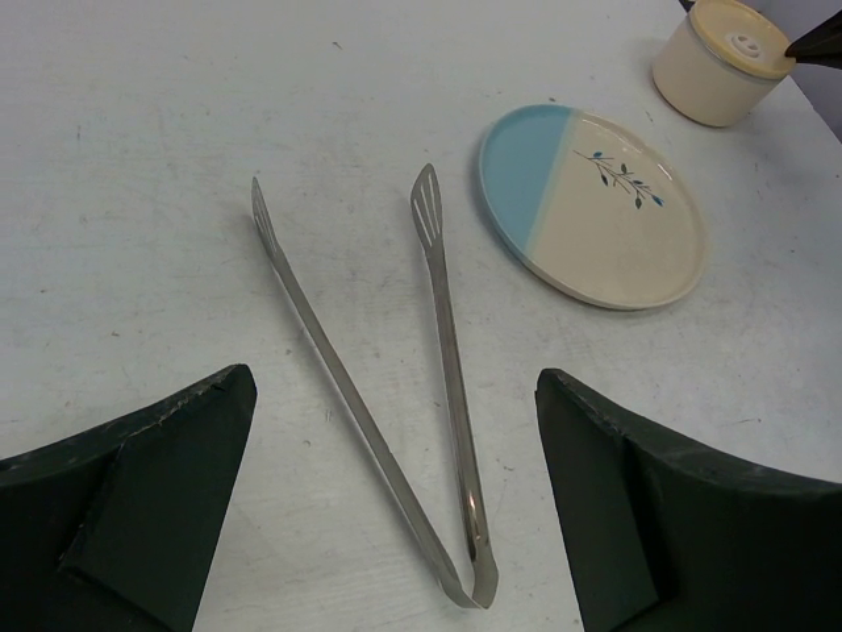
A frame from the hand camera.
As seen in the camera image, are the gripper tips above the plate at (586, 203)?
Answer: No.
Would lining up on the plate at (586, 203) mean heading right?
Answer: Yes.
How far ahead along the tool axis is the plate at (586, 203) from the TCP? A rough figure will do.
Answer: Roughly 26 centimeters.
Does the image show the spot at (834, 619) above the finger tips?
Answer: No.
